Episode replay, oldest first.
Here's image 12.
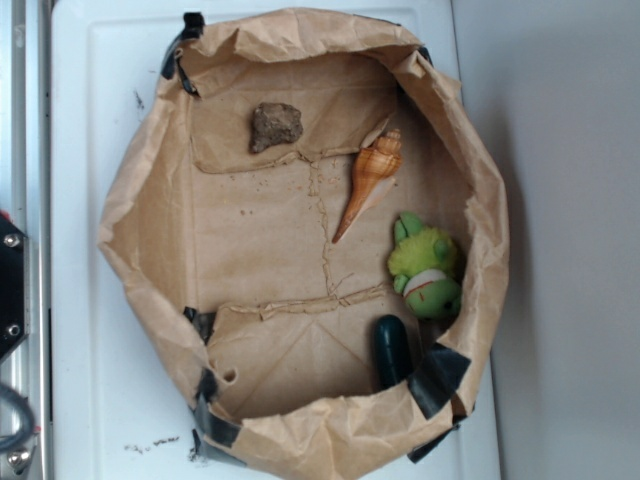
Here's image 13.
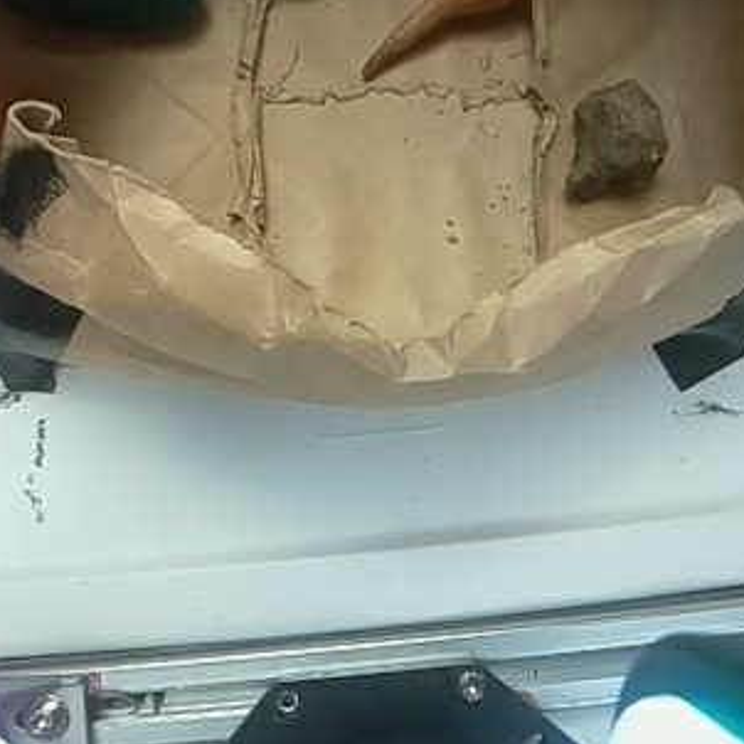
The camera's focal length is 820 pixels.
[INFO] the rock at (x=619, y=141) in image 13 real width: 3.0cm
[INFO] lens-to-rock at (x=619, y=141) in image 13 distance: 26.6cm
